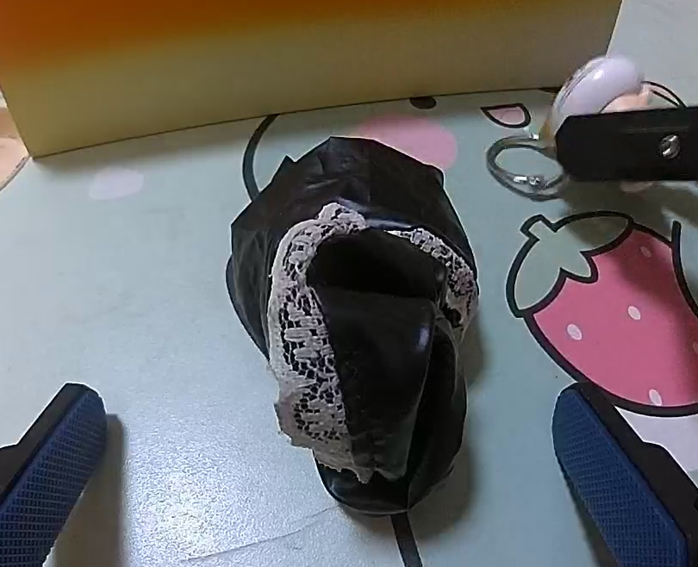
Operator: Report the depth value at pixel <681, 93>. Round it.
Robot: approximately 21cm
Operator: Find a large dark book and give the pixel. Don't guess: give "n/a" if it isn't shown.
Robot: n/a
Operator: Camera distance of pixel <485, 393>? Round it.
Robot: approximately 12cm
